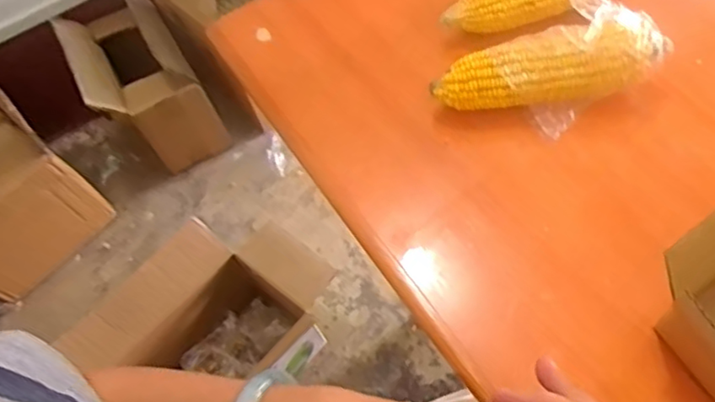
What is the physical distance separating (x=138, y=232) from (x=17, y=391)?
1.105 m

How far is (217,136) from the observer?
1355 mm

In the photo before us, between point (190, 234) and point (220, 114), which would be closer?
point (190, 234)

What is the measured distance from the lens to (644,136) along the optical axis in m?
0.492

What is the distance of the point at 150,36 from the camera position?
126.3cm

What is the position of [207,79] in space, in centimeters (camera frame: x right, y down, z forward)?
(-29.3, -24.3, 128.6)

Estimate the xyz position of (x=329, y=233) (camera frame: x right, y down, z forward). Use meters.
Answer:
(-0.053, 0.067, 1.279)

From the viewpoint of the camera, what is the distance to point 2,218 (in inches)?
45.22

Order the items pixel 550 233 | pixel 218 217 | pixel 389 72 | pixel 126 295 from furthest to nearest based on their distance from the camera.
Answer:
1. pixel 218 217
2. pixel 126 295
3. pixel 389 72
4. pixel 550 233

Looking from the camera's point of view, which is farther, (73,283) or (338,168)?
(73,283)

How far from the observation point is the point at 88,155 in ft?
4.851

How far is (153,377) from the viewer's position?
0.393m

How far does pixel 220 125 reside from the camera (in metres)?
1.339

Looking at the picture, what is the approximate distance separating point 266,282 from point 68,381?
805 millimetres

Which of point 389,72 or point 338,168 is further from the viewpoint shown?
point 389,72

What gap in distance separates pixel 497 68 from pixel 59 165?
37.88 inches

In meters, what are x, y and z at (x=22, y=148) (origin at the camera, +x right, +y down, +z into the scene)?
(-0.611, -0.095, 1.237)

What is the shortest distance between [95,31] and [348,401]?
3.838ft

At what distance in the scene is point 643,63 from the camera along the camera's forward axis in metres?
0.465

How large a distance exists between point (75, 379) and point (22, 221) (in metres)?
0.960

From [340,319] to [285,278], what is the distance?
158mm

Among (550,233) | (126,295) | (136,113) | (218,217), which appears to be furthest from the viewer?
(218,217)

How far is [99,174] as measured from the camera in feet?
4.598
